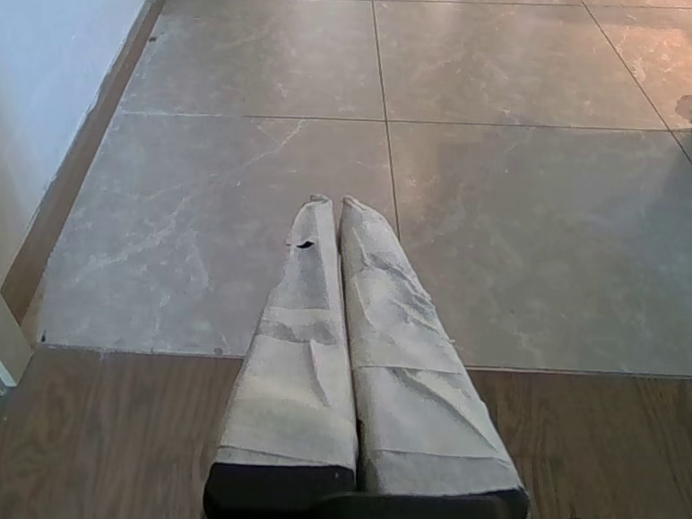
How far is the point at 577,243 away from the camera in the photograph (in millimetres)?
1066

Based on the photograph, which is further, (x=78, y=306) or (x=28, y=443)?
(x=78, y=306)

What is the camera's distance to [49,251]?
0.934 meters

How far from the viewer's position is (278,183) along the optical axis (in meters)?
1.114

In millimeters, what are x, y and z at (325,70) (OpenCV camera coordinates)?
(-53, -459, 1410)

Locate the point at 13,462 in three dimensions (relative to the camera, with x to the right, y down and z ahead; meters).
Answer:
(-0.427, 0.262, 0.708)

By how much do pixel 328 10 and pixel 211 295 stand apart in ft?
3.454

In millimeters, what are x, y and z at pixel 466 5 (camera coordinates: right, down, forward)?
(338, -727, 1700)

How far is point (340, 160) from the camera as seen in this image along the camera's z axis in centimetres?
117.5

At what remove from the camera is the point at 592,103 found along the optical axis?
1.379 m

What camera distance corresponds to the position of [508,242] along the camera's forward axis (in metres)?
1.056

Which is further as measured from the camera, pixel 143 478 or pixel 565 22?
pixel 565 22

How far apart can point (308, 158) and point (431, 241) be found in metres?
0.311

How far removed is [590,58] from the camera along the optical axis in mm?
1523

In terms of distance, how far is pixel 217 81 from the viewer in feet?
4.427

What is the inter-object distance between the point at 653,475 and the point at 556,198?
52.4 cm

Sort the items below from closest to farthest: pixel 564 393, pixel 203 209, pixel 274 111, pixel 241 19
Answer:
pixel 564 393 → pixel 203 209 → pixel 274 111 → pixel 241 19

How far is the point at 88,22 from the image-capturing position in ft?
3.603

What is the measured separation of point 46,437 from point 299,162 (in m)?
0.677

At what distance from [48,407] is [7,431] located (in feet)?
0.190

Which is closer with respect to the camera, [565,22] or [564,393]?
[564,393]

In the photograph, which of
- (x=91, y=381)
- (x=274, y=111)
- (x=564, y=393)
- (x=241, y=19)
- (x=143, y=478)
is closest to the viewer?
(x=143, y=478)

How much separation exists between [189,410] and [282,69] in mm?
909
